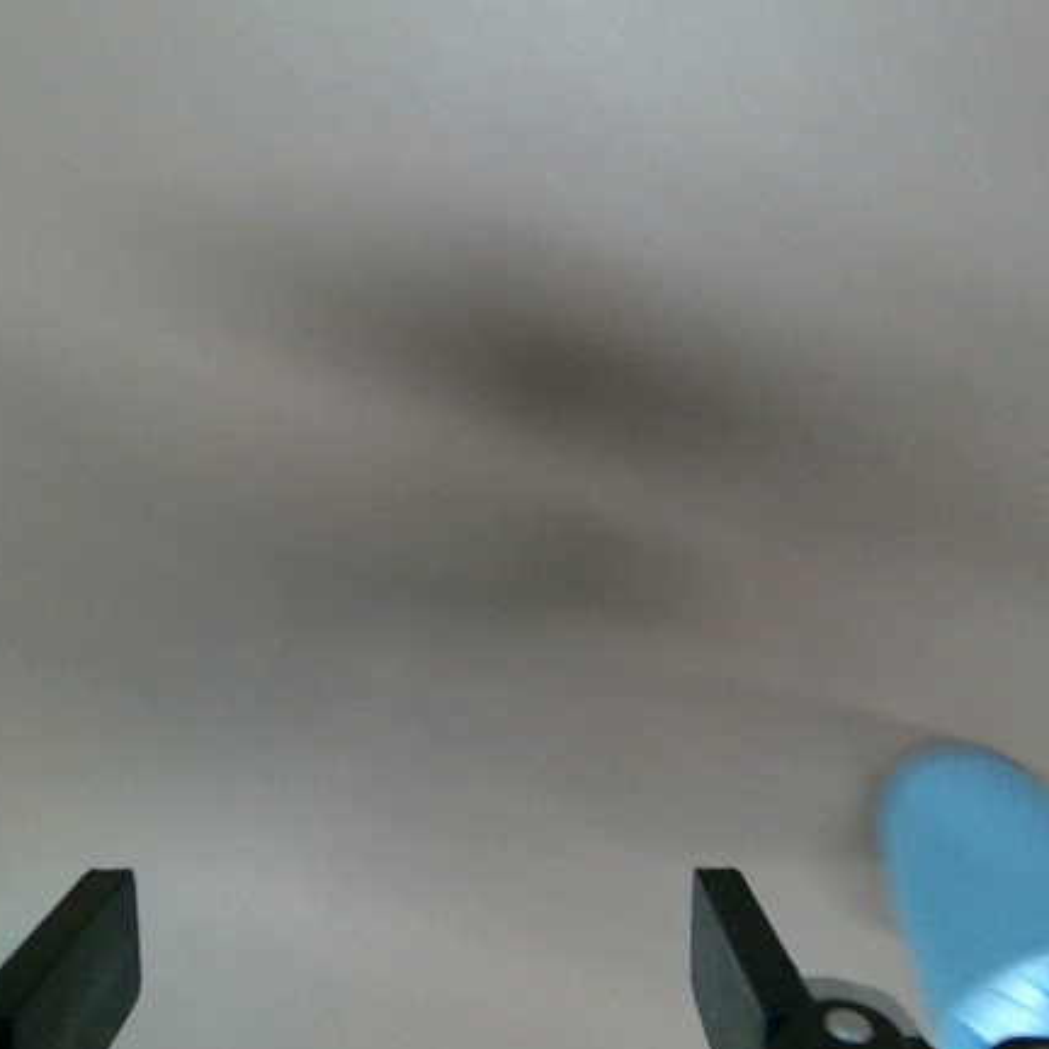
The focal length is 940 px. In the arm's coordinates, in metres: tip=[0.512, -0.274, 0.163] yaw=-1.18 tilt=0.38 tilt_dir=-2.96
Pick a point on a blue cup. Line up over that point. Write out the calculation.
Blue cup: pixel (1033, 933)
Where the gripper would land: (483, 495)
Offset right in the picture ≈ 0.157 m
Offset up in the picture ≈ -0.089 m
Picture right, in the arm's axes = (cos(yaw), sin(yaw)) = (cos(-1.18), sin(-1.18)) = (0.381, -0.925)
Picture up, in the arm's axes = (-sin(yaw), cos(yaw)) = (0.925, 0.381)
Move = offset right · picture right + offset up · picture up = 0.157 · (0.381, -0.925) + (-0.089) · (0.925, 0.381) = (-0.023, -0.179) m
Goal = tip + move = (0.512, -0.274) + (-0.023, -0.179) = (0.489, -0.453) m
Distance to move = √((-0.023)² + (-0.179)²) = 0.180 m
Already lined up (within 0.02 m)? 0.180 ≥ 0.02, so no
